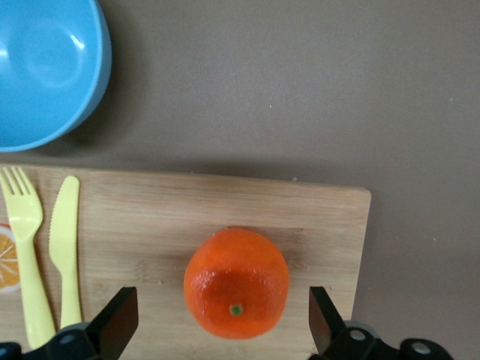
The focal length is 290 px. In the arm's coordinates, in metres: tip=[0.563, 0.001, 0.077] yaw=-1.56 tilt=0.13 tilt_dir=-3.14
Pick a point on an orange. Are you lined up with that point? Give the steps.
Orange: at (236, 283)
Where the gripper would land: (226, 274)
Error right in the picture ≈ 0.007 m
Error up in the picture ≈ -0.006 m
Picture right, in the arm's axes = (cos(yaw), sin(yaw)) = (cos(-1.56), sin(-1.56)) = (0.011, -1.000)
Picture up, in the arm's axes = (-sin(yaw), cos(yaw)) = (1.000, 0.011)
Move = error right × picture right + error up × picture up = 0.007 × (0.011, -1.000) + (-0.006) × (1.000, 0.011) = (-0.006, -0.007) m
Goal = tip + move = (0.563, 0.001) + (-0.006, -0.007) = (0.557, -0.006) m
Distance to move = √((-0.006)² + (-0.007)²) = 0.009 m
Lined up (within 0.02 m)? 0.009 < 0.02, so yes
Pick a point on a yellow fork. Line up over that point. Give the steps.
Yellow fork: at (26, 247)
Where the gripper would land: (226, 274)
Error right in the picture ≈ -0.158 m
Error up in the picture ≈ 0.001 m
Picture right, in the arm's axes = (cos(yaw), sin(yaw)) = (cos(-1.56), sin(-1.56)) = (0.011, -1.000)
Picture up, in the arm's axes = (-sin(yaw), cos(yaw)) = (1.000, 0.011)
Move = error right × picture right + error up × picture up = -0.158 × (0.011, -1.000) + 0.001 × (1.000, 0.011) = (-0.001, 0.158) m
Goal = tip + move = (0.563, 0.001) + (-0.001, 0.158) = (0.562, 0.159) m
Distance to move = √((-0.001)² + 0.158²) = 0.158 m
Lined up already (within 0.02 m)? 0.158 ≥ 0.02, so no
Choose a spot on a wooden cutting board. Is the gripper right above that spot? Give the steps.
Wooden cutting board: at (150, 225)
Where the gripper would land: (226, 274)
Error right in the picture ≈ -0.062 m
Error up in the picture ≈ 0.015 m
Picture right, in the arm's axes = (cos(yaw), sin(yaw)) = (cos(-1.56), sin(-1.56)) = (0.011, -1.000)
Picture up, in the arm's axes = (-sin(yaw), cos(yaw)) = (1.000, 0.011)
Move = error right × picture right + error up × picture up = -0.062 × (0.011, -1.000) + 0.015 × (1.000, 0.011) = (0.014, 0.062) m
Goal = tip + move = (0.563, 0.001) + (0.014, 0.062) = (0.577, 0.063) m
Distance to move = √(0.014² + 0.062²) = 0.064 m
Lined up (within 0.02 m)? 0.064 ≥ 0.02, so no
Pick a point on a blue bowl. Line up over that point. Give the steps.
Blue bowl: at (42, 67)
Where the gripper would land: (226, 274)
Error right in the picture ≈ -0.134 m
Error up in the picture ≈ 0.135 m
Picture right, in the arm's axes = (cos(yaw), sin(yaw)) = (cos(-1.56), sin(-1.56)) = (0.011, -1.000)
Picture up, in the arm's axes = (-sin(yaw), cos(yaw)) = (1.000, 0.011)
Move = error right × picture right + error up × picture up = -0.134 × (0.011, -1.000) + 0.135 × (1.000, 0.011) = (0.134, 0.135) m
Goal = tip + move = (0.563, 0.001) + (0.134, 0.135) = (0.697, 0.136) m
Distance to move = √(0.134² + 0.135²) = 0.190 m
Lined up already (within 0.02 m)? 0.190 ≥ 0.02, so no
